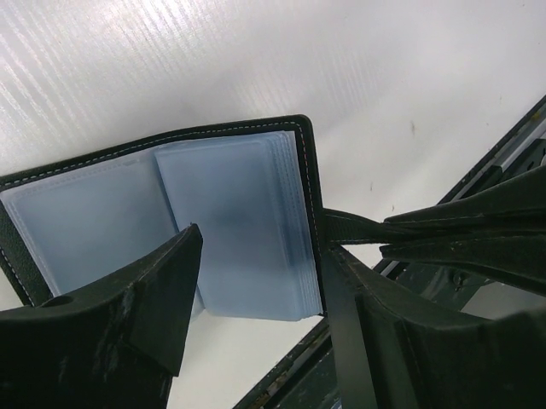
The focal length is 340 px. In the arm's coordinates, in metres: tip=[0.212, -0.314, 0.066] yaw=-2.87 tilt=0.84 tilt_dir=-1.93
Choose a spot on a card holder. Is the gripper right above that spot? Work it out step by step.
Card holder: pixel (82, 217)
Spot straight below the gripper: (256, 247)
Offset right in the picture ≈ -0.065 m
Offset up in the picture ≈ 0.016 m
Picture right, in the arm's axes = (cos(yaw), sin(yaw)) = (cos(-2.87), sin(-2.87)) = (-0.963, -0.268)
Picture up, in the arm's axes = (-sin(yaw), cos(yaw)) = (0.268, -0.963)
Move = offset right × picture right + offset up × picture up = -0.065 × (-0.963, -0.268) + 0.016 × (0.268, -0.963) = (0.067, 0.002) m
Target = tip + move = (0.212, -0.314) + (0.067, 0.002) = (0.279, -0.312) m
Distance to move = √(0.067² + 0.002²) = 0.067 m
Lined up (within 0.02 m)? 0.067 ≥ 0.02, so no
